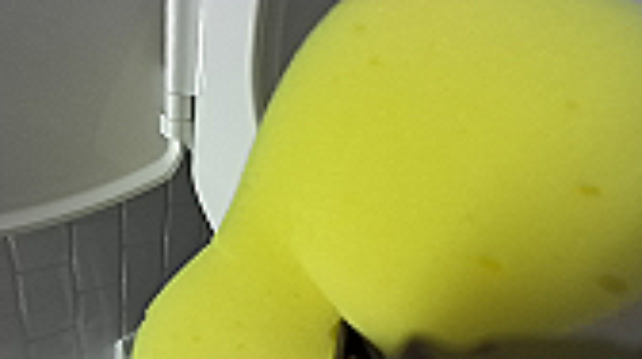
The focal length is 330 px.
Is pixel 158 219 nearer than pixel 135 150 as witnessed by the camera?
No

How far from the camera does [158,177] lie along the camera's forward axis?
29.2cm

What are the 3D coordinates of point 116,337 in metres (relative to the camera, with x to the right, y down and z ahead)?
(-0.427, 0.340, 0.725)

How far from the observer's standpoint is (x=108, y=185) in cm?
28.3

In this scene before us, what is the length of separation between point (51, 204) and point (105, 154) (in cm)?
5.5

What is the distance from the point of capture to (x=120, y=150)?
289 millimetres

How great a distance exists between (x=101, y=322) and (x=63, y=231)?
245mm

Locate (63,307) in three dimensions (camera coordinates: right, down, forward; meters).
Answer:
(-0.461, 0.232, 0.614)

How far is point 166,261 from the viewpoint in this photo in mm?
720

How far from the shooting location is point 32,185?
0.265m

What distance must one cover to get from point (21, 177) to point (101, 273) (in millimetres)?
445

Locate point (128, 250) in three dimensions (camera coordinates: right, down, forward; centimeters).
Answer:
(-35.8, 13.2, 64.8)

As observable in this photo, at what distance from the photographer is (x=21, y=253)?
1.728 feet

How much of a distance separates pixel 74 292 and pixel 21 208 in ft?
1.487

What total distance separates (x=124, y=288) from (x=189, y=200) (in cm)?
22.3

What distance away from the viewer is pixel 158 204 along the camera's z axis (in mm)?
647

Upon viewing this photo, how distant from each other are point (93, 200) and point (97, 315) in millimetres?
529

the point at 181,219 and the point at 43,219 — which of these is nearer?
the point at 43,219

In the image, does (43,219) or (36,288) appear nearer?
(43,219)

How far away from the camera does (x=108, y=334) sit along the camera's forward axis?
0.708 meters

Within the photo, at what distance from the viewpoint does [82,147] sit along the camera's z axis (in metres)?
0.280
